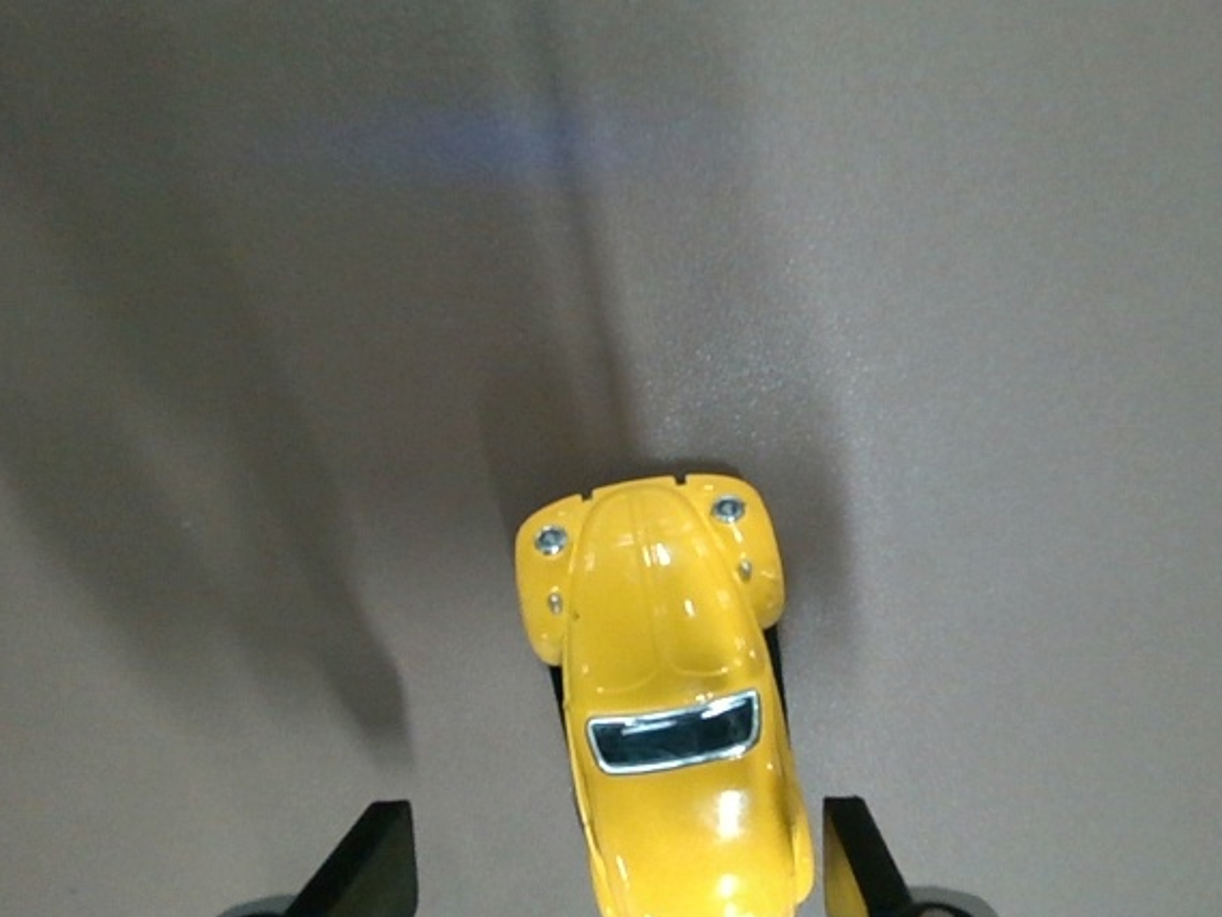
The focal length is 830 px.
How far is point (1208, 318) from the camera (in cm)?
15.5
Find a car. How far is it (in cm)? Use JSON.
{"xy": [649, 578], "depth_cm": 14.4}
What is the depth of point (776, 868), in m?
0.150
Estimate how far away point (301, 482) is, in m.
0.150
